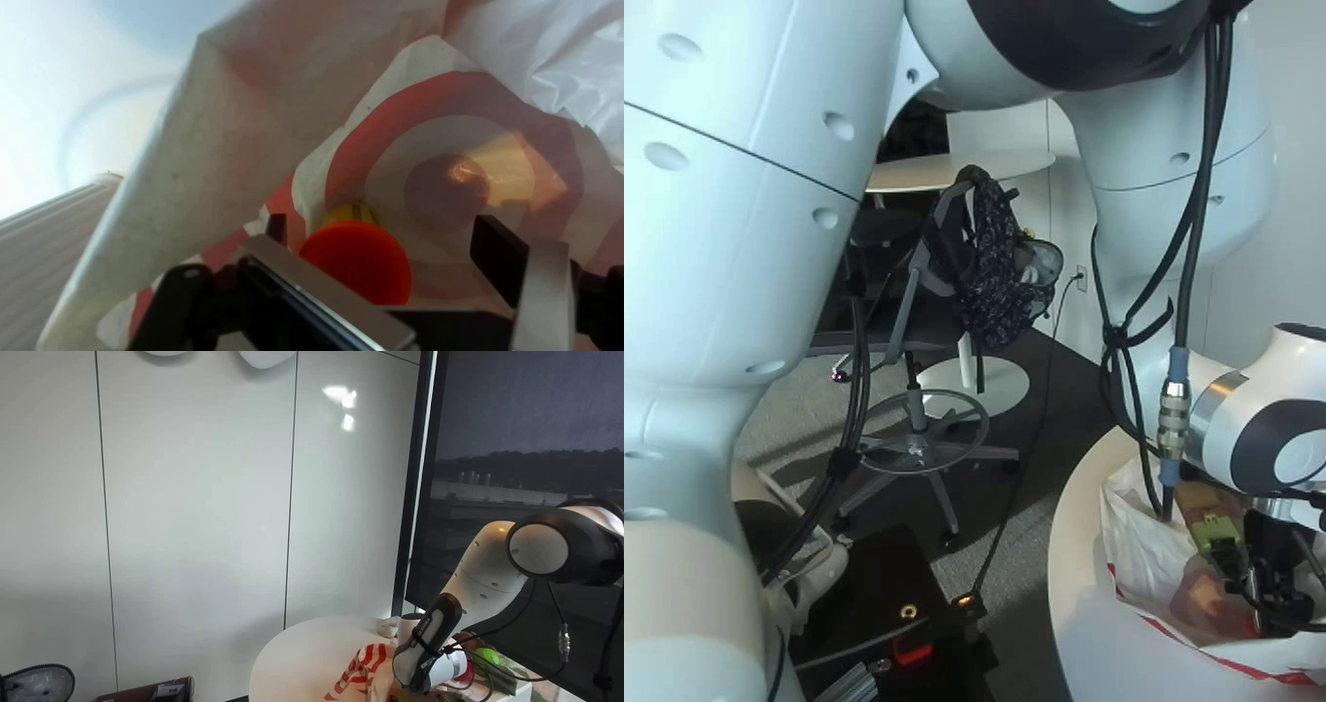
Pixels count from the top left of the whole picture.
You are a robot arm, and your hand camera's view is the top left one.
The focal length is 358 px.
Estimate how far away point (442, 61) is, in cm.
17.9
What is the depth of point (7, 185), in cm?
23.3
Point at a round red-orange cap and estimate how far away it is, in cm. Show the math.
Pixel: (363, 263)
Edges: (320, 229), (411, 288)
Apparent span = √((411 − 320)² + (288 − 229)²) = 108 px
Actual span ≈ 4.5 cm
Depth = focal length × actual span / apparent span = 358 × 4.5 / 108 = 14.9 cm
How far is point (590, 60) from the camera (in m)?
0.158
